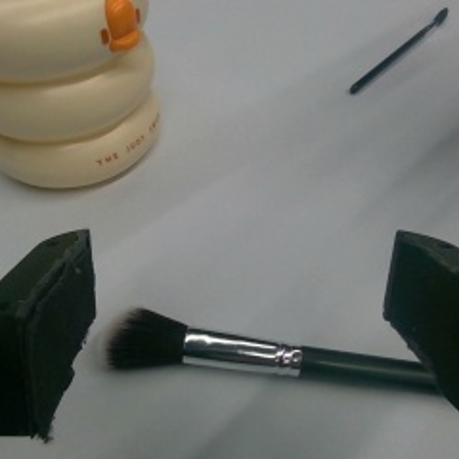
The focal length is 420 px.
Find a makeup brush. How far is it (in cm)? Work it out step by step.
Location: (152, 341)
Edge pixels: (110, 337), (388, 358)
Apparent span = √((388 - 110)² + (358 - 337)²) = 279 px
True span ≈ 11.6 cm
Distance from the camera = focal length · true span / apparent span = 420 · 11.6 / 279 = 17.5 cm
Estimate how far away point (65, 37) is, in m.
0.167
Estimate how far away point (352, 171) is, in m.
0.248
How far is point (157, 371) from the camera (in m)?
0.172
